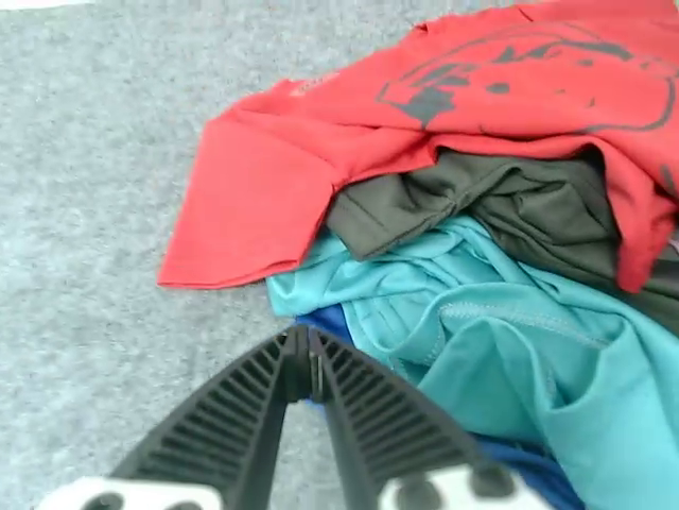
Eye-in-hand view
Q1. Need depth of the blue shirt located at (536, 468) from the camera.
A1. 18.3 centimeters

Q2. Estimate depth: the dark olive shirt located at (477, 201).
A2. 21.2 centimeters

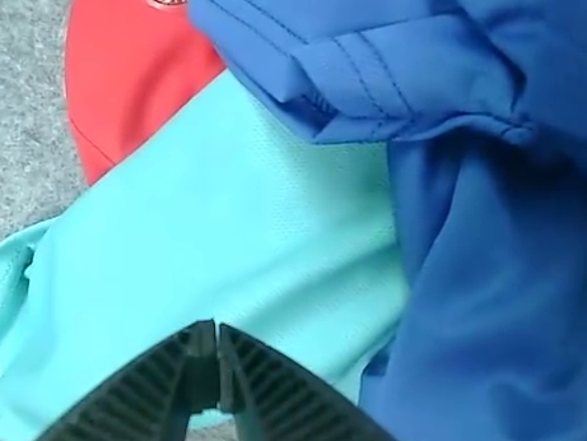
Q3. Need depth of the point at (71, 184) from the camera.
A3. 24.3 centimeters

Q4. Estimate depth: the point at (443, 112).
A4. 14.8 centimeters

